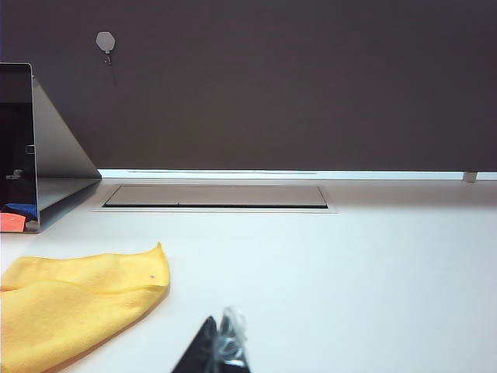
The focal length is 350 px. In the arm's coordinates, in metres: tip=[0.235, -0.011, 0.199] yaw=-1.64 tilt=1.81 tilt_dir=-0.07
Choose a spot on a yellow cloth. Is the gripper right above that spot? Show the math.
Yellow cloth: pixel (71, 304)
Spot straight below the gripper: below the image
Gap right in the image ≈ -0.168 m
Gap up in the image ≈ 0.204 m
Image right, in the arm's axes = (cos(yaw), sin(yaw)) = (cos(-1.64), sin(-1.64)) = (-0.069, -0.998)
Image up, in the arm's axes = (-sin(yaw), cos(yaw)) = (0.998, -0.069)
Move = gap right × image right + gap up × image up = -0.168 × (-0.069, -0.998) + 0.204 × (0.998, -0.069) = (0.215, 0.154) m
Goal = tip + move = (0.235, -0.011) + (0.215, 0.154) = (0.450, 0.143) m
Length of the move = √(0.215² + 0.154²) = 0.264 m
Lined up (within 0.02 m)? 0.264 ≥ 0.02, so no
